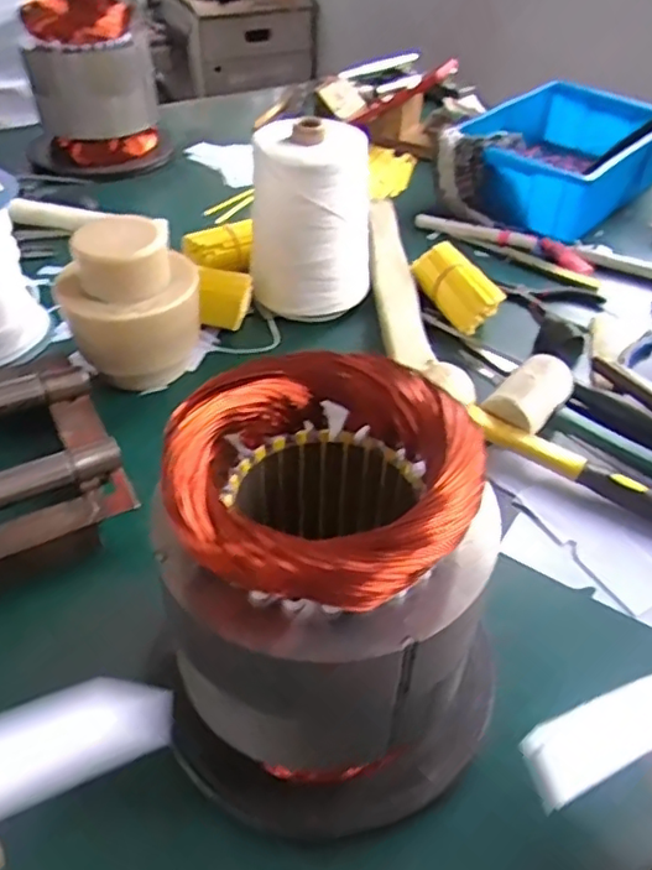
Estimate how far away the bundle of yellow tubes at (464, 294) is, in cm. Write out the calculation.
Endpoints: (422, 253), (488, 318)
Actual size: about 9.3 cm
Size in pixels = sqrt((488 - 422)^2 + (318 - 253)^2) = 93 px
Focal length: about 690 px
Depth = focal length * actual size / size in pixels = 690 * 9.3 / 93 = 69.0 cm
